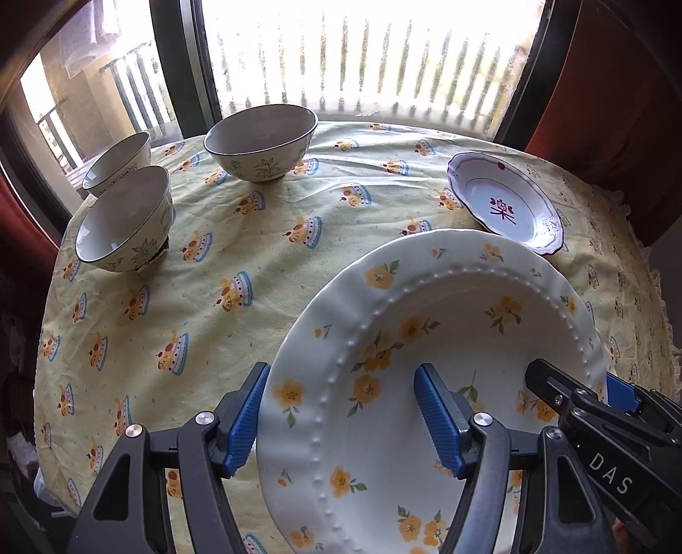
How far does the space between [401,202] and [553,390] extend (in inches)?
9.61

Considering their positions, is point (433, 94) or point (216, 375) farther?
point (433, 94)

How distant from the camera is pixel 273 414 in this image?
0.296 feet

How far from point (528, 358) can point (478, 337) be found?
0.124 ft

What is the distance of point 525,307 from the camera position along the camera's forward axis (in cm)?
11.9

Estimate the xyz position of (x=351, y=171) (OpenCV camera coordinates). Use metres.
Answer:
(0.010, -0.156, 0.298)

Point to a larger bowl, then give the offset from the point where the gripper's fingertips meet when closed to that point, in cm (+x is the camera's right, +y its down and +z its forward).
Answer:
(262, 140), offset (-10.0, -22.8, 14.0)

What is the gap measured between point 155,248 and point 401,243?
0.731ft

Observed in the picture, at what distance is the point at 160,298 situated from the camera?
0.694 feet

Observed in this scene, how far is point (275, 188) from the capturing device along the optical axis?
0.280 meters

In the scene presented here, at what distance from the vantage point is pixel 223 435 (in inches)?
2.69

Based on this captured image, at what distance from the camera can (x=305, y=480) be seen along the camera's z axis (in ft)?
0.268

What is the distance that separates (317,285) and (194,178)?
0.243 m

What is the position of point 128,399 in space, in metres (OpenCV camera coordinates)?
(-0.193, 0.092, 0.162)

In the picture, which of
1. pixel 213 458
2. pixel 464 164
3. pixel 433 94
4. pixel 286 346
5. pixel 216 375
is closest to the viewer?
pixel 213 458

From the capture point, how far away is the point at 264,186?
28.1 cm

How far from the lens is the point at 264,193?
27.5 centimetres

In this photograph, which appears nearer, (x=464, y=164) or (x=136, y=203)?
(x=136, y=203)
